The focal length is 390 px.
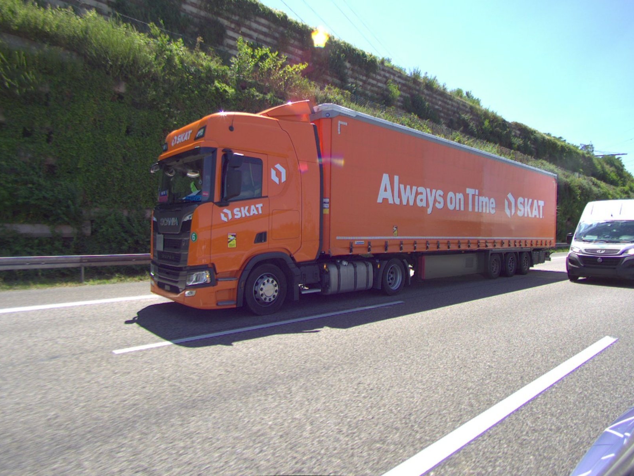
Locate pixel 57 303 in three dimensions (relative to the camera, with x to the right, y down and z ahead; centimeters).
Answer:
(-542, 131, 803)

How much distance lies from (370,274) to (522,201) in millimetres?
8636

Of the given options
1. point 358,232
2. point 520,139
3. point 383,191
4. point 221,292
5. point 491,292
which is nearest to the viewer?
point 221,292

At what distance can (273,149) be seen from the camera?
23.5 ft

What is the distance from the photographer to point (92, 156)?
46.1 feet

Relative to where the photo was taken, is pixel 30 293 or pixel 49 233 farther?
pixel 49 233

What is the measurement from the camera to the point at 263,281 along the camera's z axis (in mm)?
6964

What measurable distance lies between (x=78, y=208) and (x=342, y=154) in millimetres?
10206

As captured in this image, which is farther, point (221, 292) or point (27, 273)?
point (27, 273)

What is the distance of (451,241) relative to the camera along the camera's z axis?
1132 centimetres

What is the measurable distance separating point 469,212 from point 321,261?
6.02 meters

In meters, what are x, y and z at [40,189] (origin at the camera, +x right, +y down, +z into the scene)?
(-9.17, -1.55, 12.67)

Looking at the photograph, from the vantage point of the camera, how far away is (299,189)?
7599 millimetres

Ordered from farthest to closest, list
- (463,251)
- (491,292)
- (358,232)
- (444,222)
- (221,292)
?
1. (463,251)
2. (444,222)
3. (491,292)
4. (358,232)
5. (221,292)

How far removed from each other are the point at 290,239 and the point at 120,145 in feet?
35.3

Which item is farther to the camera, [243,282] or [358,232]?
[358,232]

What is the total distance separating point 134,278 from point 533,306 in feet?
33.8

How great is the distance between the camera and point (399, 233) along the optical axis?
9614 millimetres

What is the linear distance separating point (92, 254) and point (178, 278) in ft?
22.9

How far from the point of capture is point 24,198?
12083mm

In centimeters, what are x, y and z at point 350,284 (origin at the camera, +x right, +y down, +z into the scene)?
(71, 97, 858)

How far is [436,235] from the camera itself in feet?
35.1

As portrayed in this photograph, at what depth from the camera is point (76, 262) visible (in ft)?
35.2
